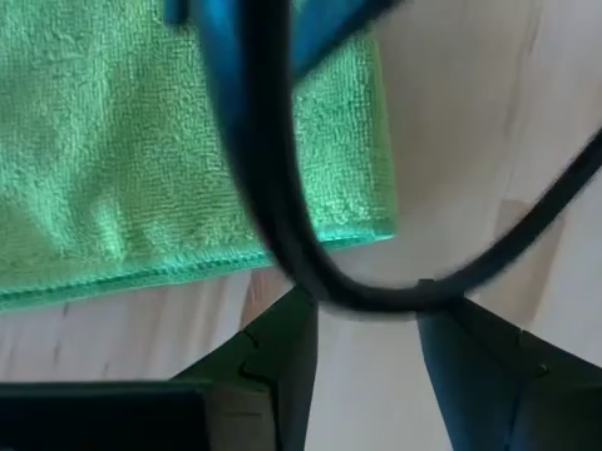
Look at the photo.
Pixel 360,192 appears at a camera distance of 6 inches.
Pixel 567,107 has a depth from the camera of 7 inches.
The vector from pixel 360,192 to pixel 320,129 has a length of 1 inch.
